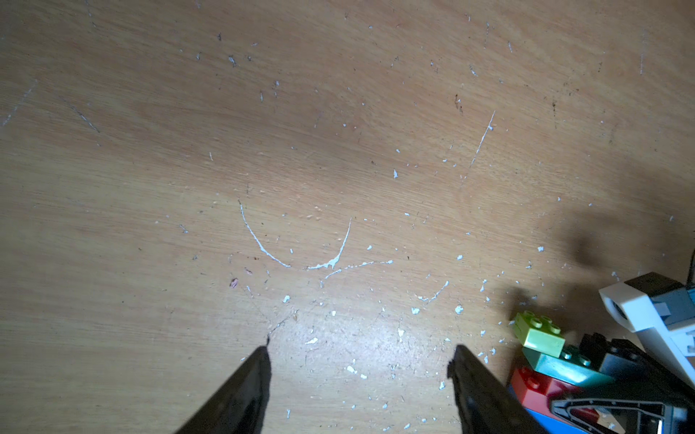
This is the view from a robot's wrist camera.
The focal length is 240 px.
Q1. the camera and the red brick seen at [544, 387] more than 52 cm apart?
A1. No.

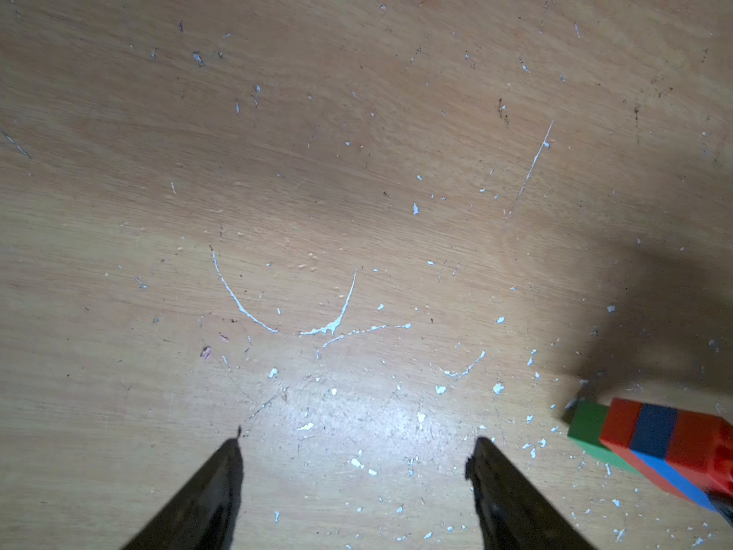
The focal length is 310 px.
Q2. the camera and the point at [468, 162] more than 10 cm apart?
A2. Yes.

